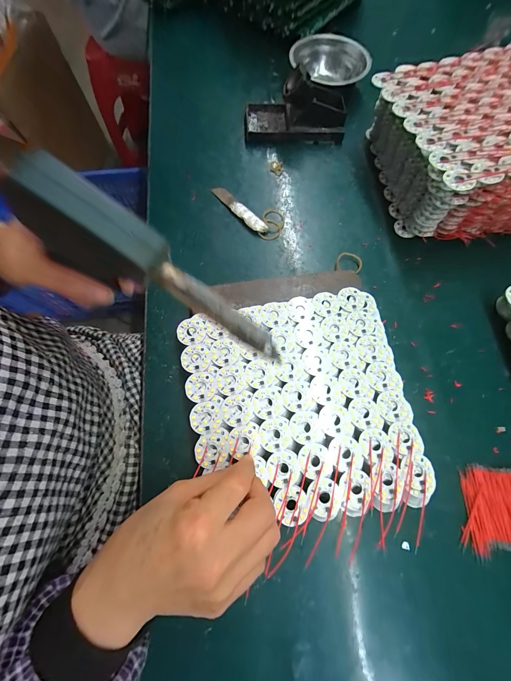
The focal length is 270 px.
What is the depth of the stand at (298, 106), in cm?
40.2
